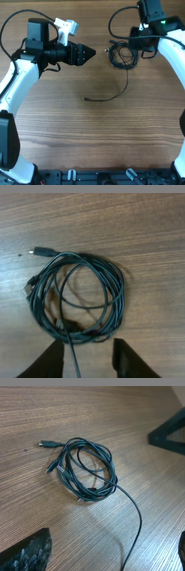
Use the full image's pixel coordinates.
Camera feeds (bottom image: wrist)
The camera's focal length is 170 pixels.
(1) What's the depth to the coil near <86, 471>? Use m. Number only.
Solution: 0.318
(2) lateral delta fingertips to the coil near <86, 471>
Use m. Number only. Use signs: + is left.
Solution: 0.059
